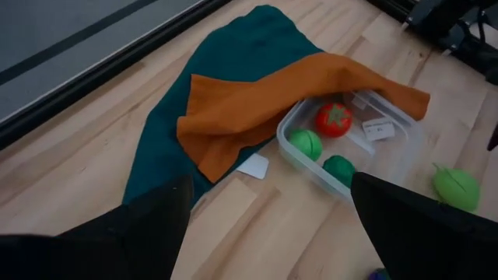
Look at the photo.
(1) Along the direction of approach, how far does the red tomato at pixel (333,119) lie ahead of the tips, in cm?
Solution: About 26.8 cm, forward only.
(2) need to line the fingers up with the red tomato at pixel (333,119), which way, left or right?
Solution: I'd say right.
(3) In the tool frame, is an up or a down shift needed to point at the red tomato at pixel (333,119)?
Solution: Shift down.
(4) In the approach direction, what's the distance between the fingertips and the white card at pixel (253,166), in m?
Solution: Around 0.243 m forward.
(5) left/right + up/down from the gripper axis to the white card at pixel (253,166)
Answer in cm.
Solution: You'd move 0.7 cm left and 10.5 cm down.
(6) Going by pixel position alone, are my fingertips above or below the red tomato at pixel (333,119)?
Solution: The fingertips appear below the red tomato at pixel (333,119) in the image.
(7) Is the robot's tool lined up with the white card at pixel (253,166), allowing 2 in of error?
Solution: No.
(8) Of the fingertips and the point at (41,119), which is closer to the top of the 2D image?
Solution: The point at (41,119) is closer to the top edge than the fingertips.
